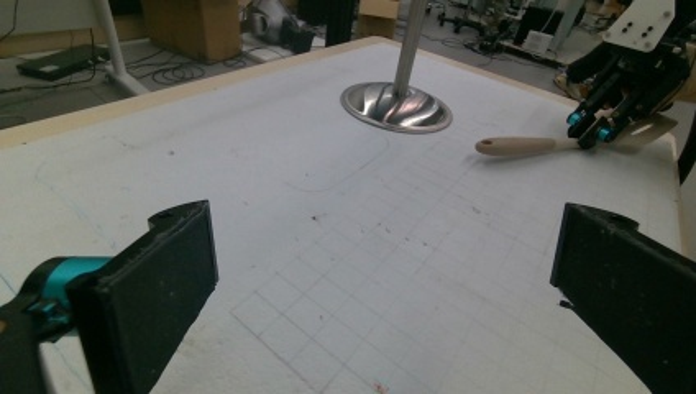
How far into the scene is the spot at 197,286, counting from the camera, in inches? 3.2 inches.
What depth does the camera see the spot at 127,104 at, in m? 0.393 meters.
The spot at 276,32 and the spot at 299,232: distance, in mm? 2466 millimeters.
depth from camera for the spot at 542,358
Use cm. 21.7 centimeters.
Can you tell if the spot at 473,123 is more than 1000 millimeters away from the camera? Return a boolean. False
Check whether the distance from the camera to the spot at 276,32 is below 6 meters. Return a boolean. True
